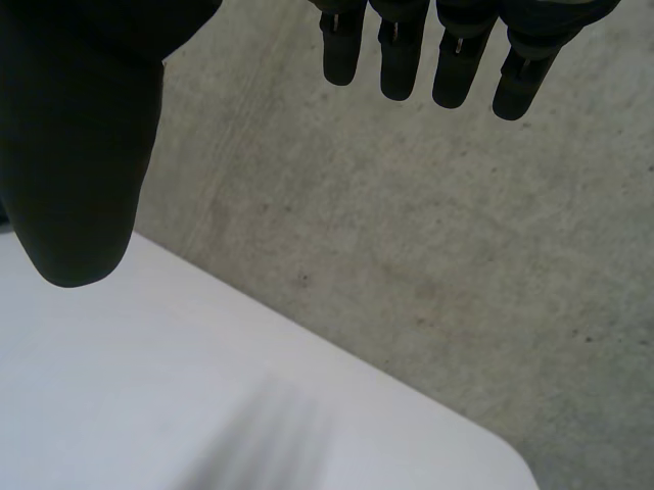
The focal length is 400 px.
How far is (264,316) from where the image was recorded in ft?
2.128

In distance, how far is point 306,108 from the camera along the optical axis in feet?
2.092

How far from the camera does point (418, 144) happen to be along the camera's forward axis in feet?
2.016

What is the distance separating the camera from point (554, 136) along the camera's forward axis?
57.9 cm

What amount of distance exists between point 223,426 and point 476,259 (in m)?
0.436

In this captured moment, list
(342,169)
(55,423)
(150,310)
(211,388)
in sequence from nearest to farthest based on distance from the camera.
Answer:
(55,423) < (211,388) < (150,310) < (342,169)

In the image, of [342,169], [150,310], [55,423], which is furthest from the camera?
[342,169]

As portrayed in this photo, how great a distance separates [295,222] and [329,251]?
0.074m

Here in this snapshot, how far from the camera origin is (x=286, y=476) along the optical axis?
1.187ft

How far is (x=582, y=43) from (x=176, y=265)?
694 millimetres

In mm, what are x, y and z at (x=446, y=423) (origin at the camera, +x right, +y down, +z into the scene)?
(185, 274, 605)

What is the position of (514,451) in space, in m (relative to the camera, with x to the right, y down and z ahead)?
(0.299, 0.330, 0.625)

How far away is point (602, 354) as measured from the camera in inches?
23.94

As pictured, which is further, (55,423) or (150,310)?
(150,310)

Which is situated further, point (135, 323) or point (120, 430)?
point (135, 323)

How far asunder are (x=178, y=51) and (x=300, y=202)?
0.322 metres

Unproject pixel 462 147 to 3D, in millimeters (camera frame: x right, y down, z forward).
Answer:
(209, -142, 604)

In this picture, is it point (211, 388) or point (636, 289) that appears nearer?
point (211, 388)

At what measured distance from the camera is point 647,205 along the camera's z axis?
569 mm

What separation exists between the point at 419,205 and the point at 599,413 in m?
0.429

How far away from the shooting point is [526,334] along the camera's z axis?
2.049ft

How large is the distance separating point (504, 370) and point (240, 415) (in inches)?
17.30

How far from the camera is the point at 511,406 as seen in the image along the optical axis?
2.113 feet
